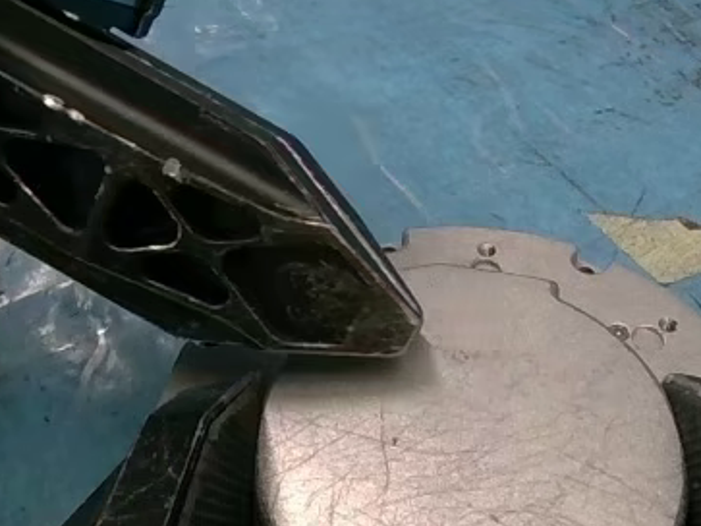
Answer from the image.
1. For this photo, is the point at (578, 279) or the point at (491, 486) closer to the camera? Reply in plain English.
The point at (491, 486), it seems.
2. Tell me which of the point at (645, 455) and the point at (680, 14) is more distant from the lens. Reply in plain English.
The point at (680, 14) is farther.
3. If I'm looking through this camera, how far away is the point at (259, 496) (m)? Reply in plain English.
0.088 m from the camera.
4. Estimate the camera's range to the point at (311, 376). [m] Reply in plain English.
0.100 m.
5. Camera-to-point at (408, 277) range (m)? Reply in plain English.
0.113 m, roughly.
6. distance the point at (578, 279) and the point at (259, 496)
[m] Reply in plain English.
0.061 m or so.
